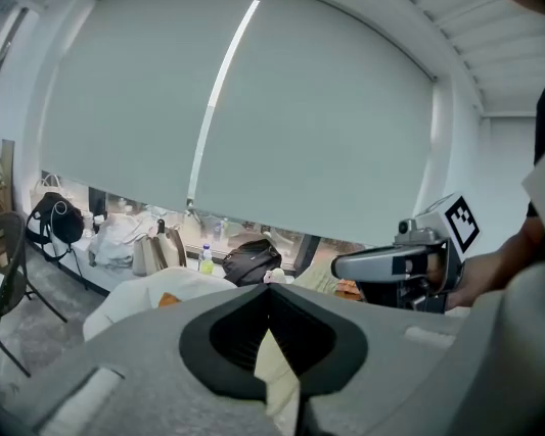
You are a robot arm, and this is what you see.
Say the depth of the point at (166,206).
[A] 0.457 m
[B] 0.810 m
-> B
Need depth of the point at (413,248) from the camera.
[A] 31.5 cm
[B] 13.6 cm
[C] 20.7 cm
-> B
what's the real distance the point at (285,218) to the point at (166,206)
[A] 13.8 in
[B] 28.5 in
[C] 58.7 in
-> B
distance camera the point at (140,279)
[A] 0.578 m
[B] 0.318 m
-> A
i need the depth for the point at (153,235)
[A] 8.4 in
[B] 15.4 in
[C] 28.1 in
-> C
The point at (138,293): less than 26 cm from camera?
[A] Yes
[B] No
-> B
